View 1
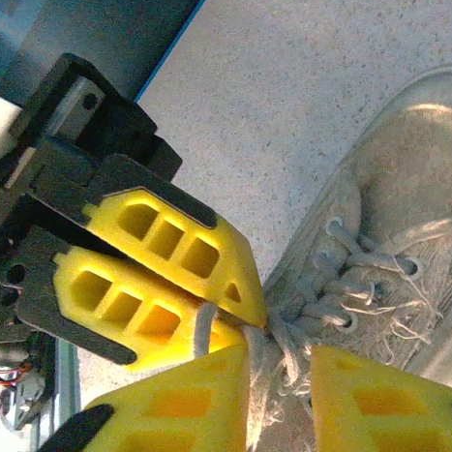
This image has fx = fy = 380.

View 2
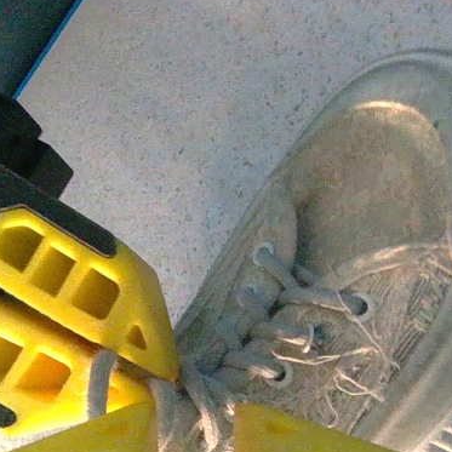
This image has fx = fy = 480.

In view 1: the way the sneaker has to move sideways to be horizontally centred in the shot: left.
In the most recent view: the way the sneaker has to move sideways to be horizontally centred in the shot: left.
